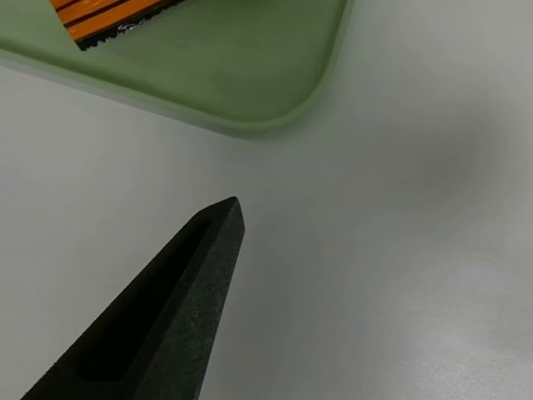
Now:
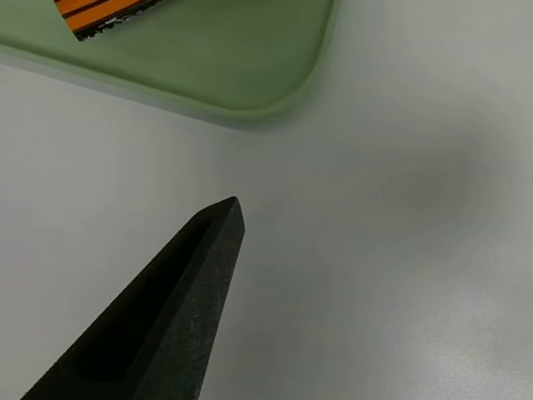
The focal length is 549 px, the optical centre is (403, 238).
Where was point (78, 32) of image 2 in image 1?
[80, 42]
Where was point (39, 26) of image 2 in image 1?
[44, 33]
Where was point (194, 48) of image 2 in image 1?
[200, 56]
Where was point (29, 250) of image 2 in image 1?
[31, 257]
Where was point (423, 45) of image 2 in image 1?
[434, 56]
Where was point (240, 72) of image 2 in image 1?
[247, 82]
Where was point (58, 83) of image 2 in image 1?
[61, 88]
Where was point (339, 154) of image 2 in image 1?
[346, 166]
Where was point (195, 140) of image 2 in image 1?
[200, 149]
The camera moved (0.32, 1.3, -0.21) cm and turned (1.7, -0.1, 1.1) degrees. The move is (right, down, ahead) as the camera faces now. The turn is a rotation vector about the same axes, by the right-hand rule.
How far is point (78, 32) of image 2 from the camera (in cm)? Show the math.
Match in image 1: (80, 42)
Lens distortion: small
Corrected for the turn = (80, 42) rotated by (-1.7, 0.1, -1.1) degrees = (81, 66)
Parallax in y = 66 - 32 = 34 px
Pixels from centre = 66 - 238 = -172 px
Depth = (focal length * move down - pixels from centre * move ahead) / parallax = (549 * 1.3 - (-172) * (-0.21)) / 34 = (713.7 - 36.12) / 34 = 677.58 / 34 = 19.9 cm
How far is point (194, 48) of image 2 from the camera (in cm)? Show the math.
Match in image 1: (200, 56)
Lens distortion: small
Corrected for the turn = (200, 56) rotated by (-1.7, 0.1, -1.1) degrees = (200, 78)
Parallax in y = 78 - 48 = 30 px
Pixels from centre = 78 - 238 = -160 px
Depth = (focal length * move down - pixels from centre * move ahead) / parallax = (549 * 1.3 - (-160) * (-0.21)) / 30 = (713.7 - 33.6) / 30 = 680.1 / 30 = 22.7 cm
